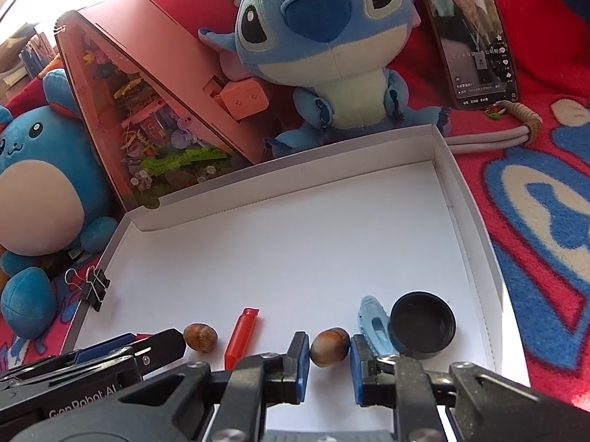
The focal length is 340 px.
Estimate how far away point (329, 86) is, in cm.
24.8
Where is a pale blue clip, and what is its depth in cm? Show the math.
Pixel: (372, 322)
Edge pixels: (359, 330), (388, 323)
Size in pixels = √((388 - 359)² + (330 - 323)²) = 30 px
True size ≈ 1.5 cm
Depth = focal length · true size / size in pixels = 340 · 1.5 / 30 = 17.0 cm
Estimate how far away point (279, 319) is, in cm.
20.5
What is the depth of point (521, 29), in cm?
25.0
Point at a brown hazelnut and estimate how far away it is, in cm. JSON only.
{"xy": [331, 353], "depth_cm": 14.3}
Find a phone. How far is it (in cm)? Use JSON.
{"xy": [473, 39], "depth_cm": 26.1}
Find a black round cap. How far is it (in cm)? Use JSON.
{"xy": [423, 324], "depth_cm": 16.1}
